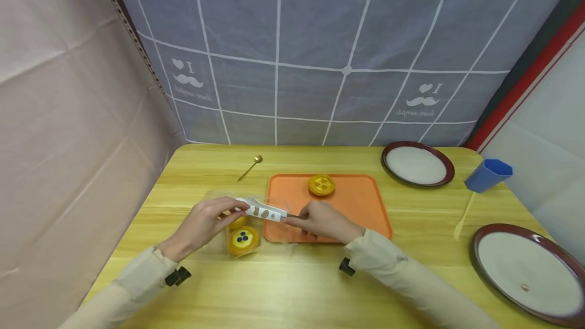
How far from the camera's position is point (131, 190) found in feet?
1.724

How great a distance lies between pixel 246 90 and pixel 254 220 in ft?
1.194

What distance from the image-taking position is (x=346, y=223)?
36.8 centimetres

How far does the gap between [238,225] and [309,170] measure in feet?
0.883

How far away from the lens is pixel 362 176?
0.610 m

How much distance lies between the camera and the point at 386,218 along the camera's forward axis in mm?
516

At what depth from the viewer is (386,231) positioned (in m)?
0.496

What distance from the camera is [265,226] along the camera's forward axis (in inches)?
19.96

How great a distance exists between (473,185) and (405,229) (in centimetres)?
25.9

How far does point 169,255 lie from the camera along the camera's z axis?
0.329 m

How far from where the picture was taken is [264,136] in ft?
2.254

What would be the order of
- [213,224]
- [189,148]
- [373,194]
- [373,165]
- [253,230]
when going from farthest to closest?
[189,148] → [373,165] → [373,194] → [253,230] → [213,224]

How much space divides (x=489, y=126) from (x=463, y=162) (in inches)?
6.50

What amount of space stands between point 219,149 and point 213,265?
39.8 centimetres

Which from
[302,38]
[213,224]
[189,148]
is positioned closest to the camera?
[213,224]

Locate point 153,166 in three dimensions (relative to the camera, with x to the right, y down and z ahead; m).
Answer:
(-0.418, 0.009, 0.638)

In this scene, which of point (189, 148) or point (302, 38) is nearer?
point (302, 38)

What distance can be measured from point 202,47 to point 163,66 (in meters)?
0.161

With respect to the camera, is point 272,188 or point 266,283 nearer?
point 266,283

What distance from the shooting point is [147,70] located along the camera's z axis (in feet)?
2.265

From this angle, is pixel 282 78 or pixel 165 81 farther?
pixel 165 81

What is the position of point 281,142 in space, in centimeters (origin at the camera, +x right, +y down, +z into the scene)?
(-4.0, -7.9, 70.5)

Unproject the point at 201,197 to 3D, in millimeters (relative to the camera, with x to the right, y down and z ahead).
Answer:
(-248, 101, 574)
